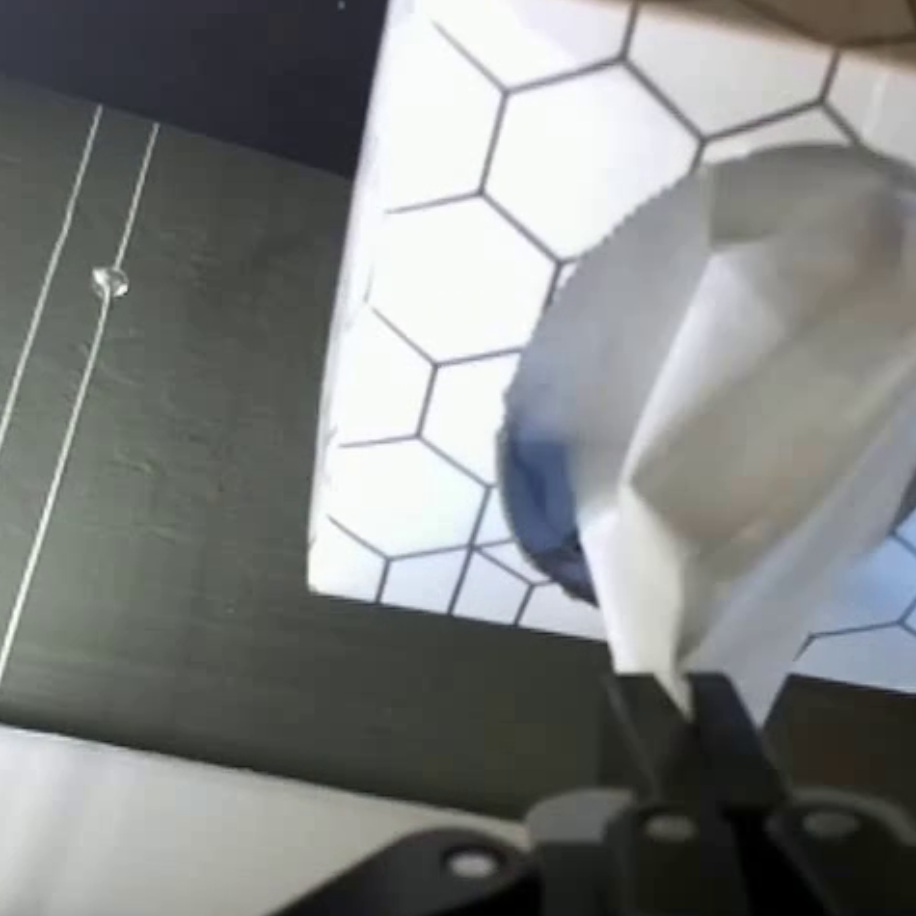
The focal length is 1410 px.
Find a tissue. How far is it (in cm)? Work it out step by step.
Location: (787, 404)
Edge pixels: (573, 270), (901, 517)
Size in the image = sqrt((901 - 573)^2 + (517 - 270)^2) = 411 px
Physical size: about 5.5 cm
Distance from the camera = focal length * physical size / size in the image = 1410 * 5.5 / 411 = 18.9 cm
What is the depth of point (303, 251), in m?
0.436
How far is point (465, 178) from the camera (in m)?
0.181
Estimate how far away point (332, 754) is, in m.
0.355
